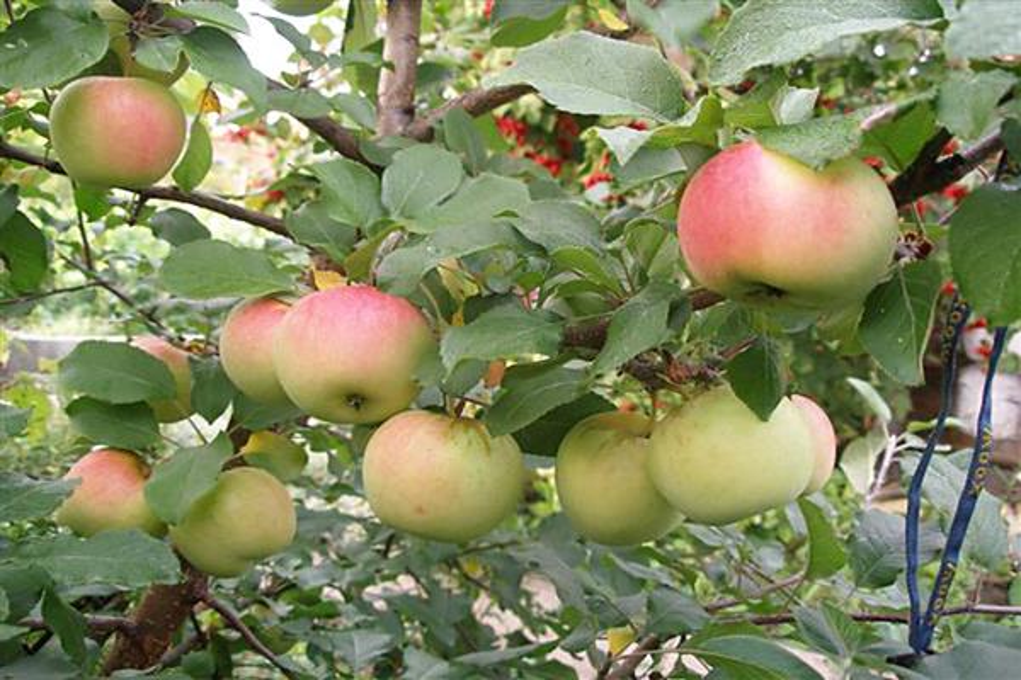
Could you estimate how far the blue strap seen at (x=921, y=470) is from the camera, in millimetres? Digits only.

701

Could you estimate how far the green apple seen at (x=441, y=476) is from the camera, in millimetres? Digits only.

718

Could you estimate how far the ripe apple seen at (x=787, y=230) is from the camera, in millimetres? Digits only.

570

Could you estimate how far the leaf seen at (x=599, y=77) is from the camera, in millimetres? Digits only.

615

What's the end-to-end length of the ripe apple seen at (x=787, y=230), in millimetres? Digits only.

79

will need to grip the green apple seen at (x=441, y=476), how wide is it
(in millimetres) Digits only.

75

